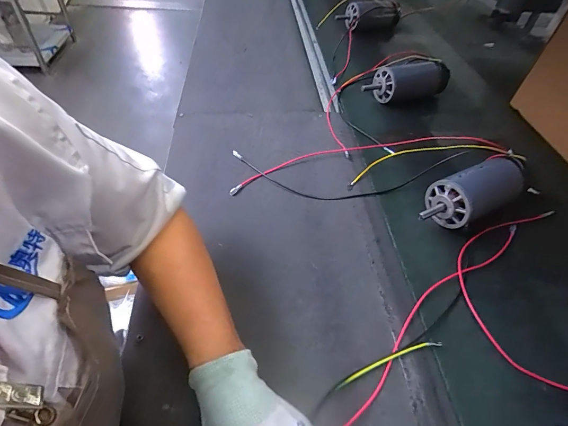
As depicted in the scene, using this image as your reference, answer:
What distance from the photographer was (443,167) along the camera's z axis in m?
0.572

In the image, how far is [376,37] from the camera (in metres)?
1.097

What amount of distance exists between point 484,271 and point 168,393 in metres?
0.432

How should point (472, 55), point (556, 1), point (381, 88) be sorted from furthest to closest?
point (556, 1) > point (472, 55) > point (381, 88)

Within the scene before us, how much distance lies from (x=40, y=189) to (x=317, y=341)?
30.7cm

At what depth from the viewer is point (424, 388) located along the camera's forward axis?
0.357 meters

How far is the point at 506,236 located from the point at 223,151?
485 mm

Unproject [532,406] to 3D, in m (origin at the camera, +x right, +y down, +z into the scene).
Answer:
(0.267, 0.208, 0.361)

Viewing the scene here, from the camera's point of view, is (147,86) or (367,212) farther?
(147,86)

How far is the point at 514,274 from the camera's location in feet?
1.566

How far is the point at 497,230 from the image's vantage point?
1.691 feet

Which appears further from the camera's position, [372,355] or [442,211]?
[442,211]

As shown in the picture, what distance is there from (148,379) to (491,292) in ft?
1.442

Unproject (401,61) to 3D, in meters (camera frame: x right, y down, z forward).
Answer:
(0.274, -0.352, 0.780)

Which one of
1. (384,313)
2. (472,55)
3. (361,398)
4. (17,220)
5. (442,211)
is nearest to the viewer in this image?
(17,220)

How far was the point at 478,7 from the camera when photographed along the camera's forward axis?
125.5 cm

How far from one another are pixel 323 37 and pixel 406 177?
681 millimetres

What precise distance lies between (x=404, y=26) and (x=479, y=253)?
3.060ft

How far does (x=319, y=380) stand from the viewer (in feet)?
1.166

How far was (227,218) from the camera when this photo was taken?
50.4 centimetres

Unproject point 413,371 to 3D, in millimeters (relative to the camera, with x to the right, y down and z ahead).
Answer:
(142, 173, 368)

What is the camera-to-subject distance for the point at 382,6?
1.041m

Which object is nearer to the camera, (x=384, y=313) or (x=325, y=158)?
(x=384, y=313)
